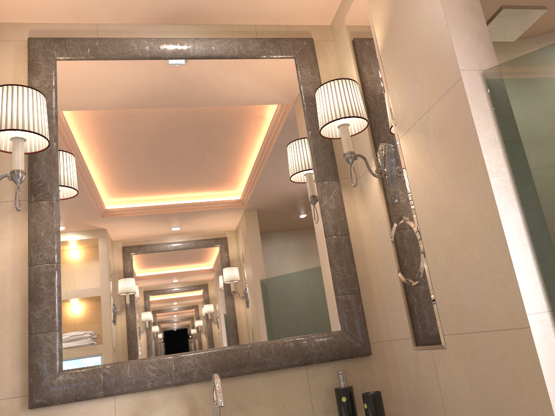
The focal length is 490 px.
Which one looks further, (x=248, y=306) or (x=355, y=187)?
(x=355, y=187)

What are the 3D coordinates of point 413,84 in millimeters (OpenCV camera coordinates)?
(421, -382, 1508)

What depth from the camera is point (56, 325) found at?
155cm

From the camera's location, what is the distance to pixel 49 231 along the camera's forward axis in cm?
163

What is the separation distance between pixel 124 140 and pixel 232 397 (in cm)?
99

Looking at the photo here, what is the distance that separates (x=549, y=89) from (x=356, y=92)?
354 cm

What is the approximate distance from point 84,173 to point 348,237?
0.99 meters

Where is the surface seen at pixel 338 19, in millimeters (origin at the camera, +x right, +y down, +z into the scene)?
(259, -797, 2057)

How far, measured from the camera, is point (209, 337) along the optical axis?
165cm

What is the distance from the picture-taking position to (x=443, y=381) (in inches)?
58.0

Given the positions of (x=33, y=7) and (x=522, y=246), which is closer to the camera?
(x=522, y=246)

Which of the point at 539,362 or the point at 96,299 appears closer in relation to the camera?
the point at 539,362

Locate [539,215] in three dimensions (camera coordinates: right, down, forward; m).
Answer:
(1.97, 0.06, 3.67)

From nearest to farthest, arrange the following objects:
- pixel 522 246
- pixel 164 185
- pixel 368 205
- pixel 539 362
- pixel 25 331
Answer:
pixel 539 362 < pixel 522 246 < pixel 25 331 < pixel 164 185 < pixel 368 205

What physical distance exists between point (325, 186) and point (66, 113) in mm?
997

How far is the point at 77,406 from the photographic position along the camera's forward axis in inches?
60.2

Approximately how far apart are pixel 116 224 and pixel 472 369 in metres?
1.21

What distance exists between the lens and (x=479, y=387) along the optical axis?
1.30 metres

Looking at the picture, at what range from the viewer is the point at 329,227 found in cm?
184

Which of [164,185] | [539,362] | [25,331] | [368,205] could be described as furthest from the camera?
[368,205]

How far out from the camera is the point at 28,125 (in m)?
1.43

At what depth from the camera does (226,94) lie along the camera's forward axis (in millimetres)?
1935

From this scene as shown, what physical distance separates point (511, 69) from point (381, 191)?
3.49 m
